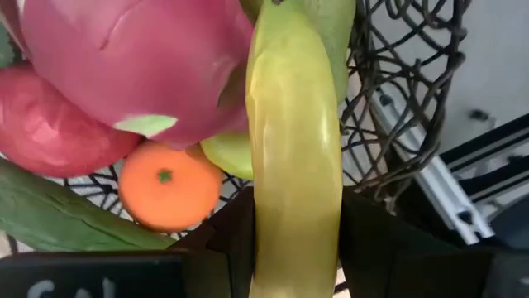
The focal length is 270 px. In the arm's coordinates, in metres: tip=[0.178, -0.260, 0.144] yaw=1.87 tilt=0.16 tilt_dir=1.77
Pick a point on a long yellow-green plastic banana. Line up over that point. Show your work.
Long yellow-green plastic banana: at (295, 157)
Spot straight below the gripper: (291, 198)
Gap right in the image ≈ -0.004 m
Gap up in the image ≈ 0.025 m
Image right, in the arm's axes = (cos(yaw), sin(yaw)) = (cos(1.87), sin(1.87)) = (-0.295, 0.956)
Image up, in the arm's axes = (-sin(yaw), cos(yaw)) = (-0.956, -0.295)
Move = gap right * image right + gap up * image up = -0.004 * (-0.295, 0.956) + 0.025 * (-0.956, -0.295) = (-0.023, -0.011) m
Goal = tip + move = (0.178, -0.260) + (-0.023, -0.011) = (0.155, -0.271) m
Distance to move = sqrt((-0.023)^2 + (-0.011)^2) = 0.025 m
Lined up before the move (within 0.02 m)? 0.025 >= 0.02, so no
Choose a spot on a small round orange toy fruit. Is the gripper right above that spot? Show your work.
Small round orange toy fruit: at (168, 185)
Spot straight below the gripper: (291, 198)
Gap right in the image ≈ -0.067 m
Gap up in the image ≈ -0.032 m, after correcting for the viewing angle (in raw pixels, the point is above the landing spot)
Image right, in the arm's axes = (cos(yaw), sin(yaw)) = (cos(1.87), sin(1.87)) = (-0.295, 0.956)
Image up, in the arm's axes = (-sin(yaw), cos(yaw)) = (-0.956, -0.295)
Move = gap right * image right + gap up * image up = -0.067 * (-0.295, 0.956) + (-0.032) * (-0.956, -0.295) = (0.050, -0.055) m
Goal = tip + move = (0.178, -0.260) + (0.050, -0.055) = (0.228, -0.315) m
Distance to move = sqrt(0.050^2 + (-0.055)^2) = 0.074 m
Lined up (within 0.02 m)? 0.074 >= 0.02, so no
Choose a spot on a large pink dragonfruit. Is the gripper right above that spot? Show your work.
Large pink dragonfruit: at (141, 61)
Spot straight below the gripper: (291, 198)
Gap right in the image ≈ -0.056 m
Gap up in the image ≈ 0.053 m
Image right, in the arm's axes = (cos(yaw), sin(yaw)) = (cos(1.87), sin(1.87)) = (-0.295, 0.956)
Image up, in the arm's axes = (-sin(yaw), cos(yaw)) = (-0.956, -0.295)
Move = gap right * image right + gap up * image up = -0.056 * (-0.295, 0.956) + 0.053 * (-0.956, -0.295) = (-0.034, -0.069) m
Goal = tip + move = (0.178, -0.260) + (-0.034, -0.069) = (0.144, -0.329) m
Distance to move = sqrt((-0.034)^2 + (-0.069)^2) = 0.077 m
Lined up (within 0.02 m)? 0.077 >= 0.02, so no
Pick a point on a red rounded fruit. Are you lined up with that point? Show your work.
Red rounded fruit: at (57, 132)
Spot straight below the gripper: (291, 198)
Gap right in the image ≈ -0.120 m
Gap up in the image ≈ 0.014 m
Image right, in the arm's axes = (cos(yaw), sin(yaw)) = (cos(1.87), sin(1.87)) = (-0.295, 0.956)
Image up, in the arm's axes = (-sin(yaw), cos(yaw)) = (-0.956, -0.295)
Move = gap right * image right + gap up * image up = -0.120 * (-0.295, 0.956) + 0.014 * (-0.956, -0.295) = (0.022, -0.119) m
Goal = tip + move = (0.178, -0.260) + (0.022, -0.119) = (0.200, -0.379) m
Distance to move = sqrt(0.022^2 + (-0.119)^2) = 0.121 m
Lined up (within 0.02 m)? 0.121 >= 0.02, so no
